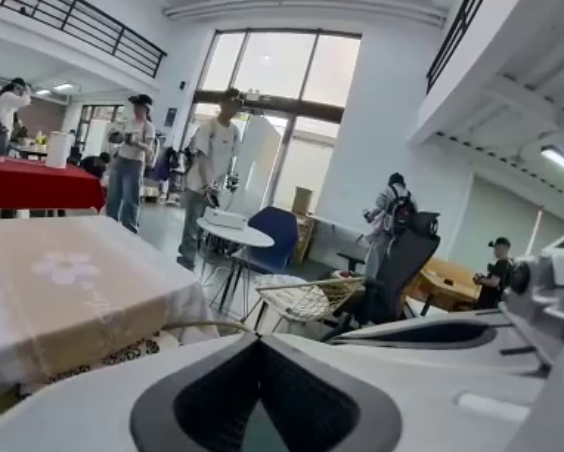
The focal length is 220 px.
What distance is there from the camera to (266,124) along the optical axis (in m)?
3.171

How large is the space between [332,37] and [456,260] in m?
4.717

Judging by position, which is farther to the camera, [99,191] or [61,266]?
[99,191]

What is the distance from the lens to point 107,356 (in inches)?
15.04

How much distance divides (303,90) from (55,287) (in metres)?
4.624

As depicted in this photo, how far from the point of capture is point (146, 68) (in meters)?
3.874

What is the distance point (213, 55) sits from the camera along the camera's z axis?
435.1 centimetres

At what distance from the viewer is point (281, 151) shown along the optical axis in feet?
13.581

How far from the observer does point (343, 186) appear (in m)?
3.565

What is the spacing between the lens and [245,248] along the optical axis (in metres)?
1.800

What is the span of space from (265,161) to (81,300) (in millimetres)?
3435

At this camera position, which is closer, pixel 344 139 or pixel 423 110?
pixel 423 110

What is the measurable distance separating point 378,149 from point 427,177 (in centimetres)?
90.3

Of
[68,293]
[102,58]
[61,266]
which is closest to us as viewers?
[68,293]

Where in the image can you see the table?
(45, 288)

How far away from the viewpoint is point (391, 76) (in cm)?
319.6

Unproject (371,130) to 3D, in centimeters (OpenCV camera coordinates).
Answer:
(147.6, -154.1, 339.4)

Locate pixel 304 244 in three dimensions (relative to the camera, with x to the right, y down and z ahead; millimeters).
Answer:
(345, 277, 3344)
